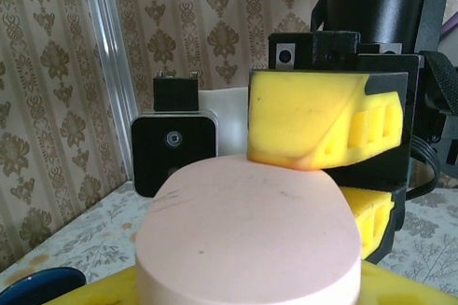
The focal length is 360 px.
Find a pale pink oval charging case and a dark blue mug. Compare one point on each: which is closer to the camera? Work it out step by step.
Pale pink oval charging case: at (248, 245), depth: about 5.8 cm
Dark blue mug: at (46, 284), depth: about 39.0 cm
Comparison: 5.8 < 39.0
Closer: pale pink oval charging case
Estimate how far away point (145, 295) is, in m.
0.054
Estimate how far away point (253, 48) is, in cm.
72.5
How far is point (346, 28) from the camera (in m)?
0.214
